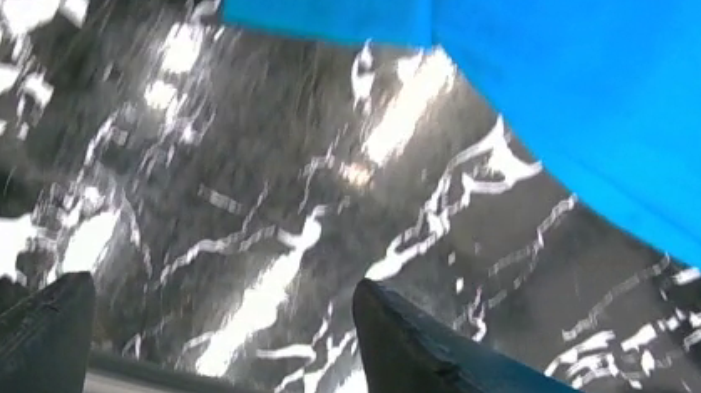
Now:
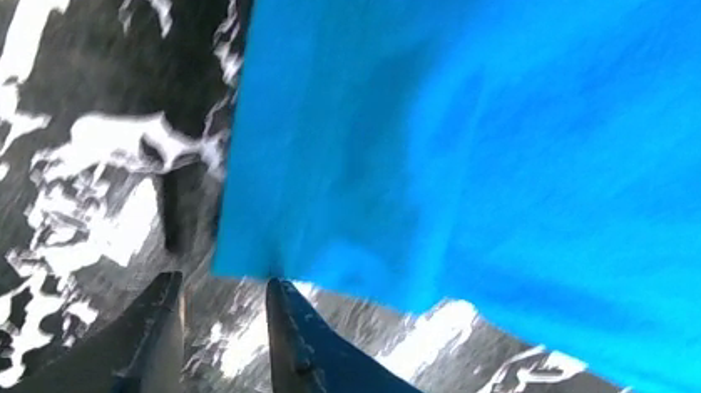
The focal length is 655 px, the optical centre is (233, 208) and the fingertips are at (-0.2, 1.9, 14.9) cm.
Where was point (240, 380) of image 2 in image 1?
[194, 187]
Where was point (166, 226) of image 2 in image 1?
out of view
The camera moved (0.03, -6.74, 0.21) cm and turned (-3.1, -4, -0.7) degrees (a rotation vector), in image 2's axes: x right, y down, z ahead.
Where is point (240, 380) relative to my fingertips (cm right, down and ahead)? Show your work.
Same point in image 1: (194, 187)
Lens distortion: small
With the camera's turn undone = (194, 187) rotated by (3.1, 4, 0.7) degrees = (240, 151)
Parallax in y = 151 - 380 = -229 px
Pixels from centre = 151 - 208 = -57 px
Depth = (focal length * move down - pixels from centre * move ahead) / parallax = (655 * (-6.74) - (-57) * 0.21) / (-229) = (-4414.7 - (-11.97)) / (-229) = -4402.73 / (-229) = 19.2 cm
Right of the camera = (x - centre x) * depth / focal length = (240 - 233) * 19.2 / 655 = 0.2 cm
Down from the camera = (y - centre y) * depth / focal length = (380 - 208) * 19.2 / 655 = 5.0 cm
Offset = (right, down, depth) - fingertips = (0.2, 5.0, 19.2) - (-0.2, 1.9, 14.9) = (0.4, 3.1, 4.3) cm
Would closing now pinch that exact spot? no
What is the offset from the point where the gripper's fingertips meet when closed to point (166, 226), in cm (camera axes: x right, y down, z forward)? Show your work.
Same point in image 1: out of view, so can't triangulate
Estimated depth: about 14.7 cm
Right of the camera = (x - centre x) * depth / focal length = (166 - 233) * 14.7 / 655 = -1.5 cm
Down from the camera = (y - centre y) * depth / focal length = (226 - 208) * 14.7 / 655 = 0.4 cm
Offset = (right, down, depth) - fingertips = (-1.5, 0.4, 14.7) - (-0.2, 1.9, 14.9) = (-1.3, -1.5, -0.2) cm
Would closing now pinch that exact spot? maybe
